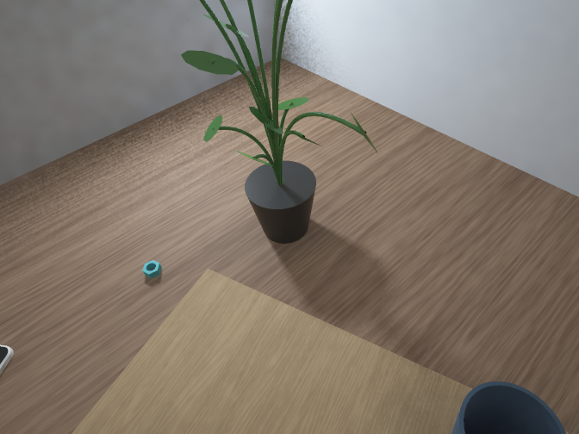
Distance from camera: which is greater, pixel column 265, row 121 or the nut at pixel column 150, row 266? Use a full sentence.
Answer:
For pixel column 265, row 121 versus the nut at pixel column 150, row 266, the deeper object is the nut at pixel column 150, row 266.
What's the distance from my viewpoint to pixel column 339, row 247? Use a full sentence.
Answer:
In camera coordinates, pixel column 339, row 247 has a depth of 517 mm.
pixel column 483, row 390 vs pixel column 252, row 203, which is further away
Use a full sentence.
Answer:
Of the pair pixel column 483, row 390 and pixel column 252, row 203, the one farther out is pixel column 252, row 203.
